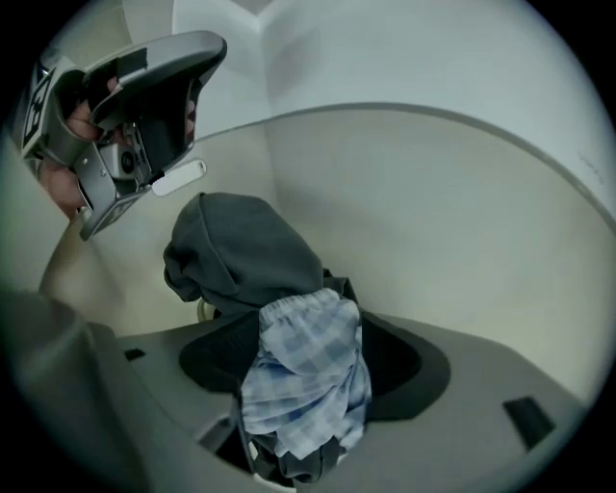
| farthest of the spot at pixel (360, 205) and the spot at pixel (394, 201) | The spot at pixel (360, 205). |
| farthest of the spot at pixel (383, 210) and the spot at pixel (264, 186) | The spot at pixel (264, 186). |
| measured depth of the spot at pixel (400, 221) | 23cm. |
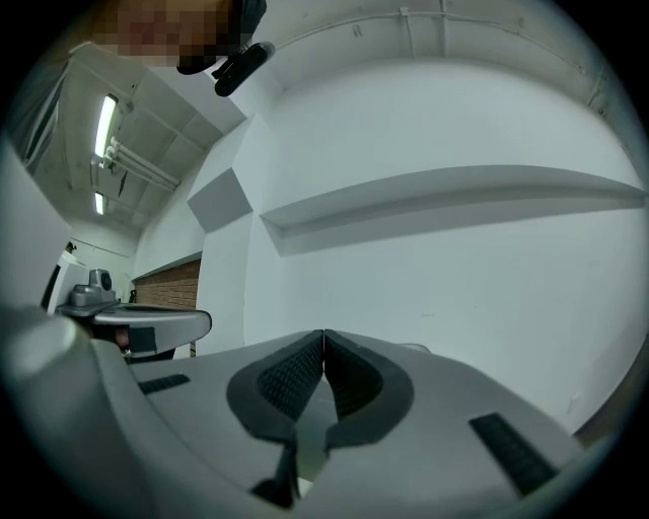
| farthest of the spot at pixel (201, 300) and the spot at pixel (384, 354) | The spot at pixel (201, 300). |
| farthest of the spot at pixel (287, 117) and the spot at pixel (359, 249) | The spot at pixel (287, 117). |
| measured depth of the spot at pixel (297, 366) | 7cm. |
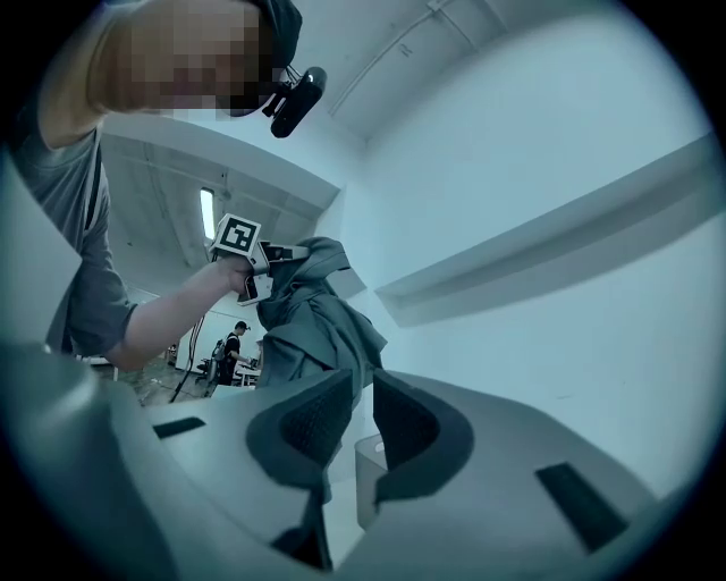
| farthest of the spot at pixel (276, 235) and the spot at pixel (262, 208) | The spot at pixel (276, 235). |
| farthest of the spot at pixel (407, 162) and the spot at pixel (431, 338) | The spot at pixel (407, 162). |
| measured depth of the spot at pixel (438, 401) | 6cm. |
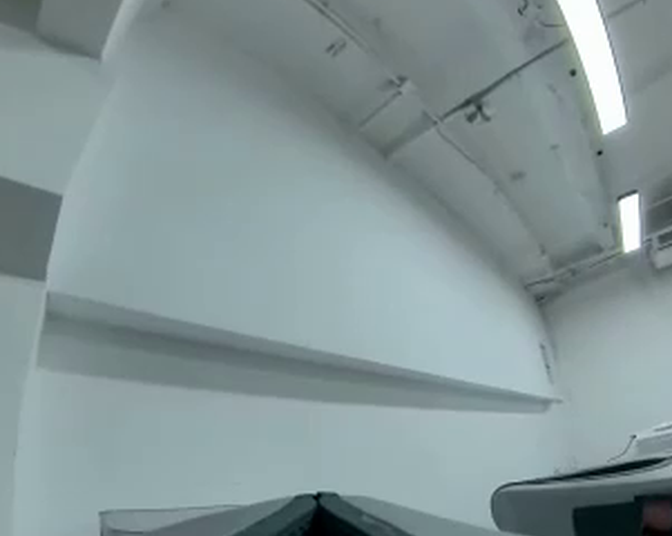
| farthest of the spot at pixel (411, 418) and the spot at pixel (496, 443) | The spot at pixel (496, 443). |
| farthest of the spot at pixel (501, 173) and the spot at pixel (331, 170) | The spot at pixel (501, 173). |
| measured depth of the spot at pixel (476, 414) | 215cm. |
